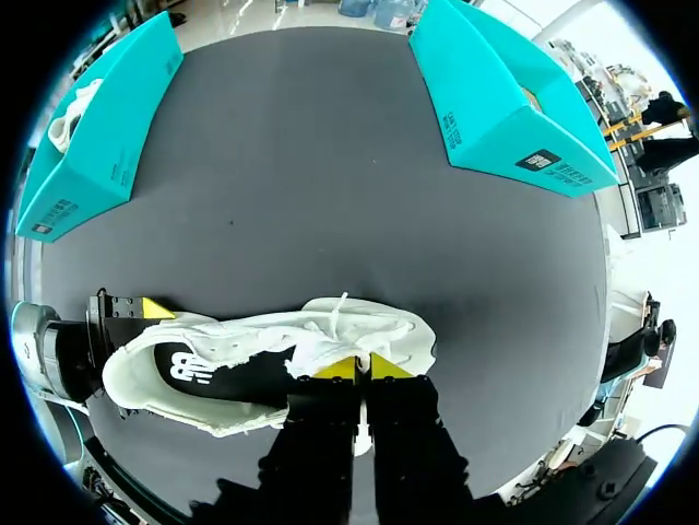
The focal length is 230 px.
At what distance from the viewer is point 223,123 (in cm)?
19.8

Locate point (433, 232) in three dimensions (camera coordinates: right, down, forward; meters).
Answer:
(0.076, -0.041, 0.245)

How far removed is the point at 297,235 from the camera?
21.5 cm

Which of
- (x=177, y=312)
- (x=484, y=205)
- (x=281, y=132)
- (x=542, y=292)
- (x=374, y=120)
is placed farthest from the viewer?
(x=542, y=292)

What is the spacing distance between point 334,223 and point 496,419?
372 millimetres

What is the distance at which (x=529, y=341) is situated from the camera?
277 mm

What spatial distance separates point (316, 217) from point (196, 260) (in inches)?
5.36

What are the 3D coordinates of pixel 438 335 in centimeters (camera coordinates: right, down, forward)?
(8.3, 7.4, 24.2)

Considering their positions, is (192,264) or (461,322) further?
(461,322)

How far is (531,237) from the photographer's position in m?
0.28

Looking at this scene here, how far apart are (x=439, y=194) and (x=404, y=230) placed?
0.219 feet

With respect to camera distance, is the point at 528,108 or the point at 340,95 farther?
the point at 340,95

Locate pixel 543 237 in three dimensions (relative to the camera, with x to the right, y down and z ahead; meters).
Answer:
(0.296, -0.052, 0.293)

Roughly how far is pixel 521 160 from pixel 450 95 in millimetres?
122

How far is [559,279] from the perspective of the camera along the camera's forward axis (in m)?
0.30

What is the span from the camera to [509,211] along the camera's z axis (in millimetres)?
275

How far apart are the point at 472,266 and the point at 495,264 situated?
0.04 m

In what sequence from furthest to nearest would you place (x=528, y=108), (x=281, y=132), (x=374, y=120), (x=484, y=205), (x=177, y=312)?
(x=484, y=205), (x=374, y=120), (x=281, y=132), (x=177, y=312), (x=528, y=108)

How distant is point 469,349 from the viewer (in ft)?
0.82

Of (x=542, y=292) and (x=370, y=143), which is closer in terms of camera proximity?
(x=370, y=143)

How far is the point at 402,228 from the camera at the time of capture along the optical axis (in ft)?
0.78

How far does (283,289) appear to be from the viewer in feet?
0.69

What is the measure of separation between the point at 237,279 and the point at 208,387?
0.368 feet
